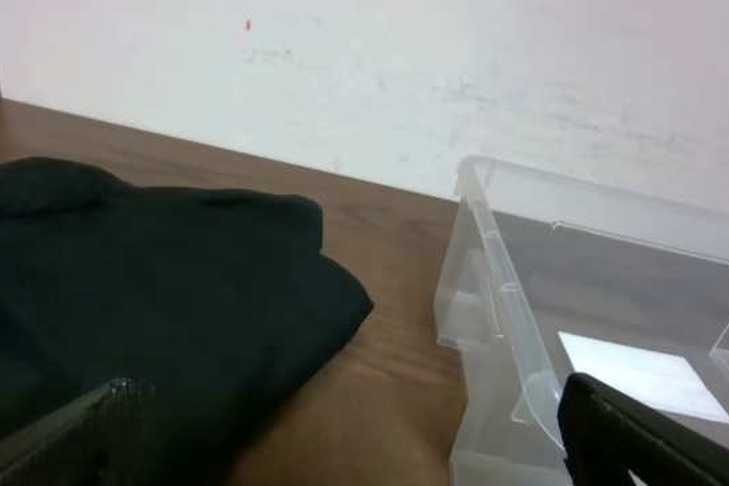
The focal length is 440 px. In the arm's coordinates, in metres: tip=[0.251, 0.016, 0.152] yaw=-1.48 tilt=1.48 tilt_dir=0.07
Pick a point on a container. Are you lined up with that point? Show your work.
Container: at (604, 284)
Where the gripper would land if lowered straight down: below the picture
Offset right in the picture ≈ 0.273 m
Offset up in the picture ≈ 0.262 m
Picture right, in the arm's axes = (cos(yaw), sin(yaw)) = (cos(-1.48), sin(-1.48)) = (0.091, -0.996)
Picture up, in the arm's axes = (-sin(yaw), cos(yaw)) = (0.996, 0.091)
Move = offset right · picture right + offset up · picture up = 0.273 · (0.091, -0.996) + 0.262 · (0.996, 0.091) = (0.286, -0.248) m
Goal = tip + move = (0.251, 0.016) + (0.286, -0.248) = (0.537, -0.232) m
Distance to move = √(0.286² + (-0.248)²) = 0.379 m
Lined up (within 0.02 m)? 0.379 ≥ 0.02, so no
